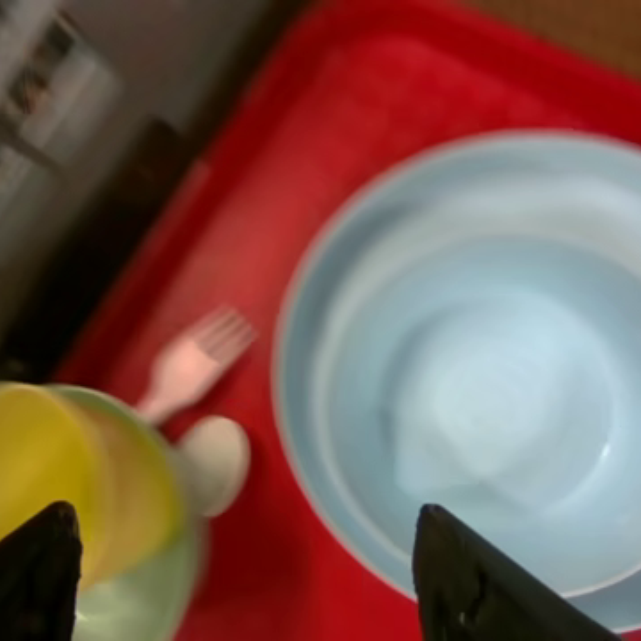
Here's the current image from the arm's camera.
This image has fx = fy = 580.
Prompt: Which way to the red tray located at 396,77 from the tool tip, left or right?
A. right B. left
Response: A

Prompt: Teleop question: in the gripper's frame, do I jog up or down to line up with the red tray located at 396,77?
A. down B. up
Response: B

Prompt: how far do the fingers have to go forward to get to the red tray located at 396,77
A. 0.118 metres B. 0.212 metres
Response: B

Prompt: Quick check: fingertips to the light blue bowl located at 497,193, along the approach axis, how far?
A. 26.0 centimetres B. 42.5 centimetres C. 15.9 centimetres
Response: C

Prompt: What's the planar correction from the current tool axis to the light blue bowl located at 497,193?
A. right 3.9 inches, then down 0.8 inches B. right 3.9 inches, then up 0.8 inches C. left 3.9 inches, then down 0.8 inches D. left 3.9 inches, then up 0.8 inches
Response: B

